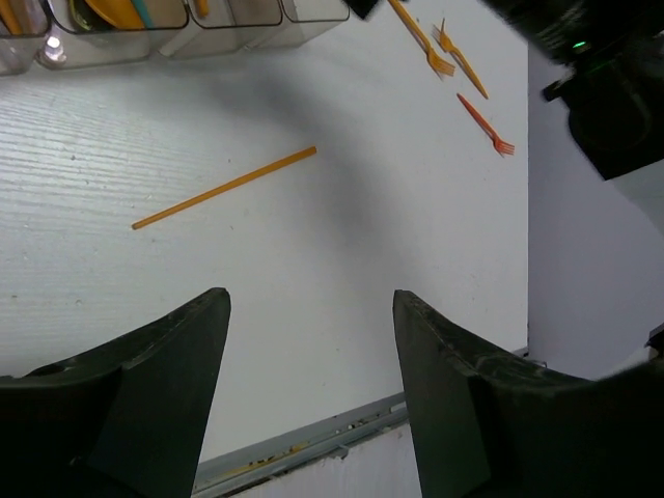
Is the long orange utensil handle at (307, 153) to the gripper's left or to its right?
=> Pretty sure it's left.
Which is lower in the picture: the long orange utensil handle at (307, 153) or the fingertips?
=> In the picture, the fingertips appear lower than the long orange utensil handle at (307, 153).
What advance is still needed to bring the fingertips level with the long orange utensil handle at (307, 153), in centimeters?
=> Close to 24.5 cm.
